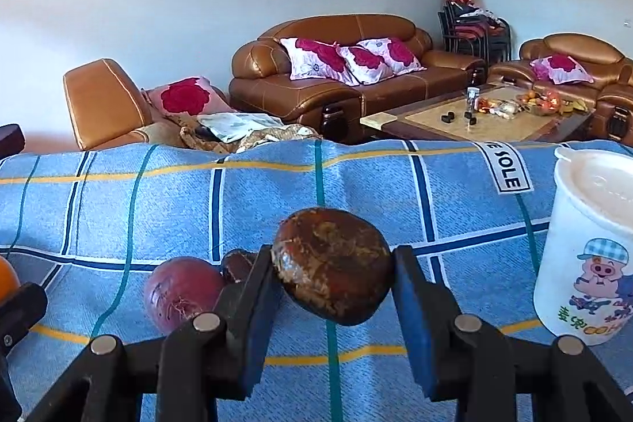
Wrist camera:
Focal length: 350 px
1. If the image were flipped left-to-right, on which side of the white cartoon mug would the brown mottled fruit at (331, 259) be, left or right?
Right
2. To keep the brown mottled fruit at (331, 259) from colliding with the white cartoon mug, which sideways direction in the image should it not be moved, right or left?
Right
3. Suppose the purple fruit at (184, 288) and the brown mottled fruit at (331, 259) traded spots. Would the purple fruit at (184, 288) then be nearer the camera than the brown mottled fruit at (331, 259)?
Yes
4. If this photo were converted to a disparity image with closer points shown lighter, which would be darker, the purple fruit at (184, 288) or the brown mottled fruit at (331, 259)?
The purple fruit
5. If the robot grabbed at the view's centre and missed the purple fruit at (184, 288), which way should the next attempt move, right or left?
Left
6. Would a small pan to the right move the purple fruit at (184, 288) closer to the edge of the picture?
Yes
